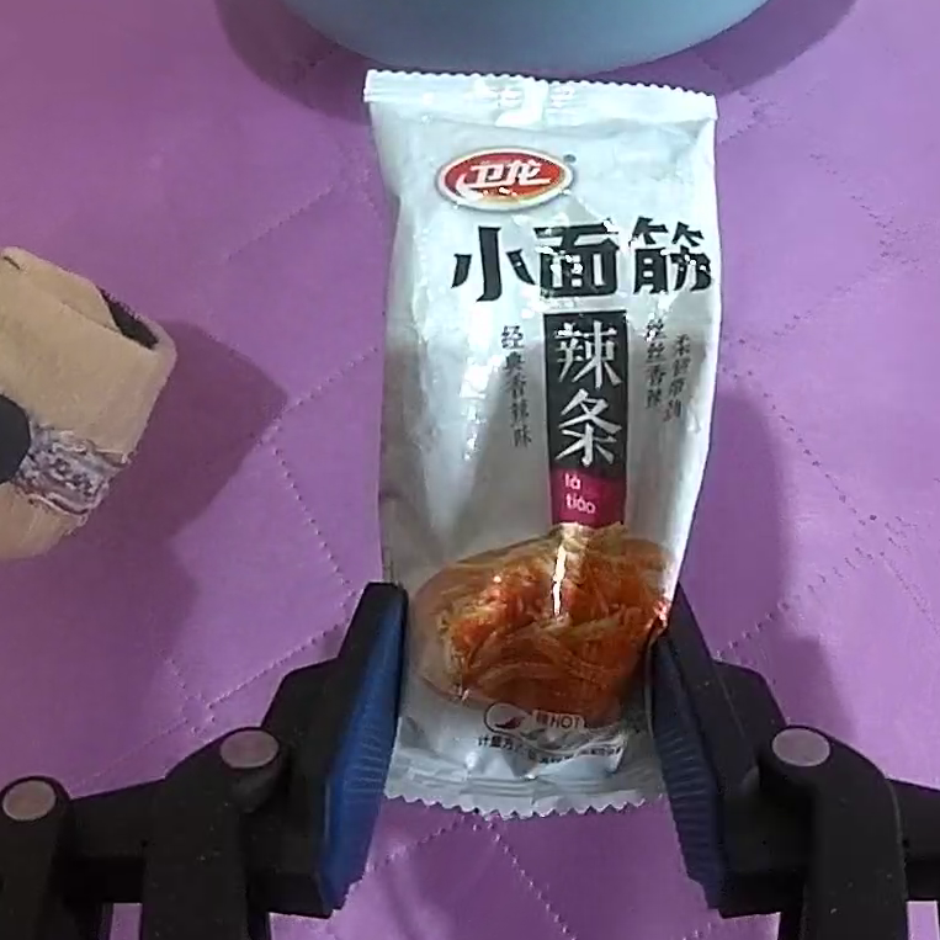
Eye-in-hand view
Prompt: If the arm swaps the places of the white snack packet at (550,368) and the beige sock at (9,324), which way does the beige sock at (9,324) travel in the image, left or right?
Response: right

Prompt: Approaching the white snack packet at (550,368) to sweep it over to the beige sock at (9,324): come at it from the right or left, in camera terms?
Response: right

